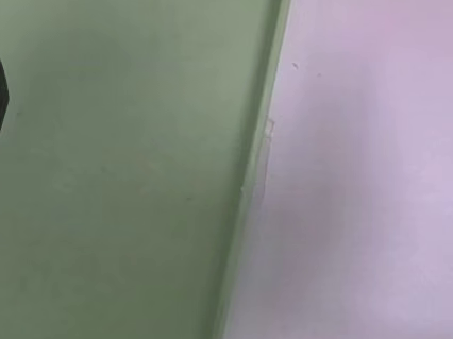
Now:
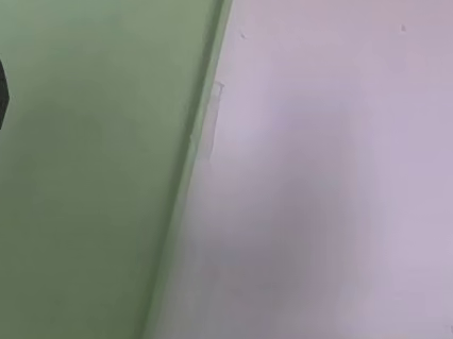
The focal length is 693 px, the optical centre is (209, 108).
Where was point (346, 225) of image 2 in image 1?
[414, 285]
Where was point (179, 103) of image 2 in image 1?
[226, 145]
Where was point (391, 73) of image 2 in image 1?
out of view
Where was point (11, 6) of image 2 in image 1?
[36, 33]
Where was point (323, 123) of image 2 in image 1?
[387, 167]
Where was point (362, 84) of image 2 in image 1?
[429, 121]
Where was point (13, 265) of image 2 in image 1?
[48, 331]
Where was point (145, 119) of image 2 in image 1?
[189, 163]
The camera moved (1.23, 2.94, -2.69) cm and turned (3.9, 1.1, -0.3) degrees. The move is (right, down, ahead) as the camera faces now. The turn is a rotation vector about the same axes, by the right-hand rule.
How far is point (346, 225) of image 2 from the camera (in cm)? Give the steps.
Same point in image 1: (414, 285)
Lens distortion: small
With the camera's turn undone = (414, 285) rotated by (-3.9, -1.1, 0.3) degrees = (402, 336)
Disparity in y = 336 - 225 = 111 px
Pixels from centre = 336 - 108 = 228 px
Depth = (focal length * move down - pixels from centre * move ahead) / disparity = (693 * 2.94 - 228 * (-2.69)) / 111 = (2037.42 - (-613.32)) / 111 = 2650.74 / 111 = 23.9 cm
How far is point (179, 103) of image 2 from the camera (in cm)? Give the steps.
Same point in image 1: (226, 145)
Lens distortion: small
With the camera's turn undone = (226, 145) rotated by (-3.9, -1.1, 0.3) degrees = (212, 193)
Disparity in y = 193 - 103 = 90 px
Pixels from centre = 193 - 108 = 85 px
Depth = (focal length * move down - pixels from centre * move ahead) / disparity = (693 * 2.94 - 85 * (-2.69)) / 90 = (2037.42 - (-228.65)) / 90 = 2266.07 / 90 = 25.2 cm
